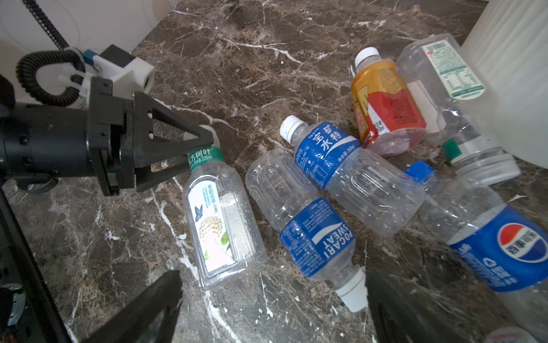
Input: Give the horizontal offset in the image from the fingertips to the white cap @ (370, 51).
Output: right: 12.9 centimetres
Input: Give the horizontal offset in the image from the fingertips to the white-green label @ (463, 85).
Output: right: 19.3 centimetres
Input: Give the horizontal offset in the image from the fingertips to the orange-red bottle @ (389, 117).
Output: right: 12.2 centimetres
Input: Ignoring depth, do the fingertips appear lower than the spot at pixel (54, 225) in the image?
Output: yes
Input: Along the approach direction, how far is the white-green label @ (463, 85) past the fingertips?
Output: 14.4 centimetres
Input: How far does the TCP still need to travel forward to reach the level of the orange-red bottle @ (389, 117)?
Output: 13.6 centimetres
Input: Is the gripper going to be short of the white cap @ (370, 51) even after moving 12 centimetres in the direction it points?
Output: yes
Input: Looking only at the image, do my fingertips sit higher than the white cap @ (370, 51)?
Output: no
